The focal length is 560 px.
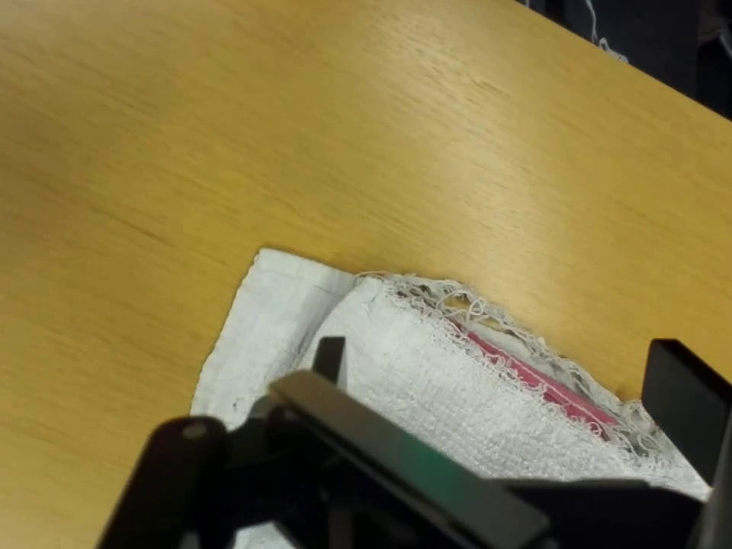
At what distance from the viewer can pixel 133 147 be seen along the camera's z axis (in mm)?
289

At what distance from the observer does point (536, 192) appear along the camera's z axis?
1.033ft

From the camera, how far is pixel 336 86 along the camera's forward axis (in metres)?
0.297

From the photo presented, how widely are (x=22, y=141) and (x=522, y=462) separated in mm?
322

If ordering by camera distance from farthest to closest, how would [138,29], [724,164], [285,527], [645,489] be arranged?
[724,164], [138,29], [285,527], [645,489]

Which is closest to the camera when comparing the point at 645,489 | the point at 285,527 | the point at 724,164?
the point at 645,489

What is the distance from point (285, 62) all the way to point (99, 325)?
166 mm

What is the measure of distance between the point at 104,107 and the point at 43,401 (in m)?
0.153

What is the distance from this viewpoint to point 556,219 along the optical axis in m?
0.318

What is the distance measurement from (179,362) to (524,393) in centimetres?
19.4

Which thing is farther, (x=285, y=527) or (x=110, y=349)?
(x=110, y=349)

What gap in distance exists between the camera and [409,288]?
298 millimetres

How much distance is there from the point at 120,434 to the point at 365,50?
9.49 inches

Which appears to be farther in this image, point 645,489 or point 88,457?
point 88,457

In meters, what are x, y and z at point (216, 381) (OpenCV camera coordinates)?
(-0.080, 0.057, 0.303)

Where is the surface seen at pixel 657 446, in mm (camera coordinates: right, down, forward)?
(184, 108, 344)

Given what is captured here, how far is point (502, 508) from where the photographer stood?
0.075 metres

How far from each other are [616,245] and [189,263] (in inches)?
9.52

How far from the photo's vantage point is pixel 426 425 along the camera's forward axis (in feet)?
1.047

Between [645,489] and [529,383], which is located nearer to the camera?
[645,489]

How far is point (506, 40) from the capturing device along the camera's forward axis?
0.998ft

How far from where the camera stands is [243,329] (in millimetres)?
302

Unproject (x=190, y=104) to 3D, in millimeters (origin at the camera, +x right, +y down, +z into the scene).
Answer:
(-89, -87, 290)
